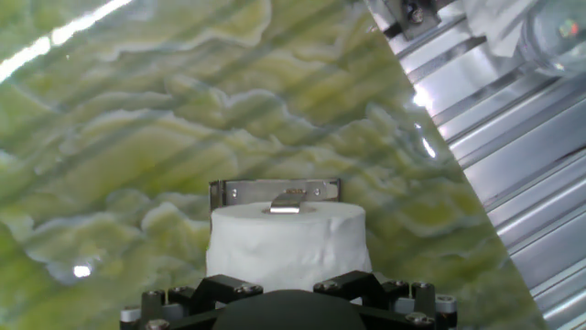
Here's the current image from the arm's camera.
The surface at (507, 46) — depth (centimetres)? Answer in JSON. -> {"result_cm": 32.1}
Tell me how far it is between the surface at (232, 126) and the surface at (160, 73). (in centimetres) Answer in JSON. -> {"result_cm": 6.9}
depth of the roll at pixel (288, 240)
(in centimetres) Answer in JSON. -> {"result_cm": 21.5}
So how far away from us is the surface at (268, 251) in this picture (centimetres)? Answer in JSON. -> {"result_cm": 21.5}
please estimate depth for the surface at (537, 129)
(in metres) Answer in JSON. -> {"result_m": 0.330}
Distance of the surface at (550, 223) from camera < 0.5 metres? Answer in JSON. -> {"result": true}
